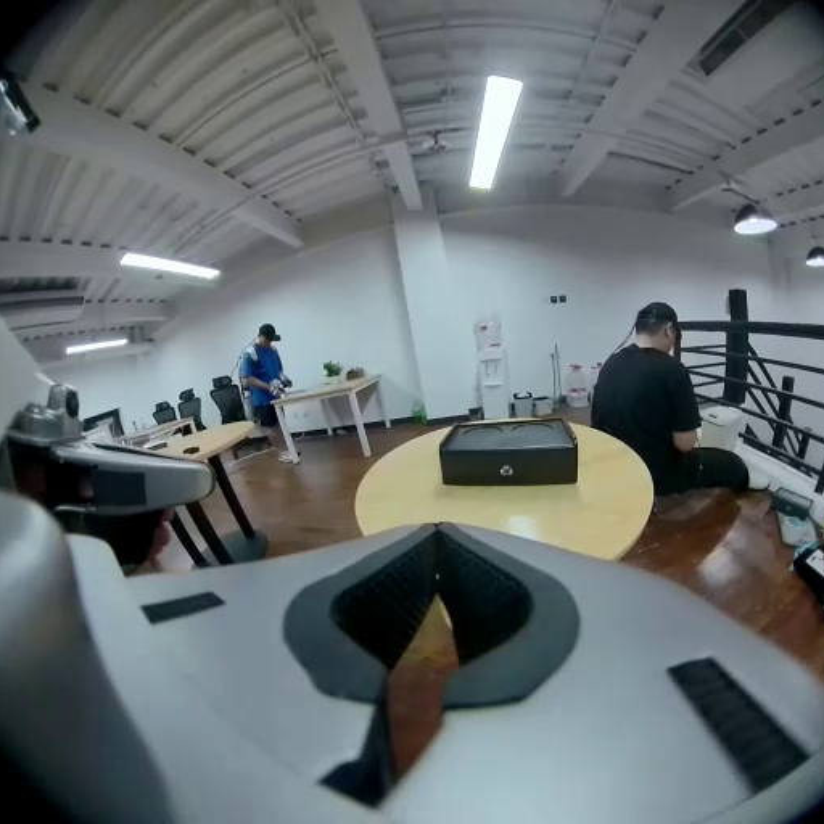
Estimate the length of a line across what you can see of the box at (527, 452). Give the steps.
True size ≈ 23.0 cm
Edges: (440, 452), (576, 452)
Size in the image = 576 - 440 = 136 px
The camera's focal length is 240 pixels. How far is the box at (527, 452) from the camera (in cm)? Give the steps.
Depth = focal length * true size / size in the image = 240 * 23.0 / 136 = 40.6 cm
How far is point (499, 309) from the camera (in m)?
2.67
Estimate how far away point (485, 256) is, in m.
2.54
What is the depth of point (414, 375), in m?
3.02
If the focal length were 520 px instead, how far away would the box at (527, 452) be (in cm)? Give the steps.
Depth = focal length * true size / size in the image = 520 * 23.0 / 136 = 87.9 cm
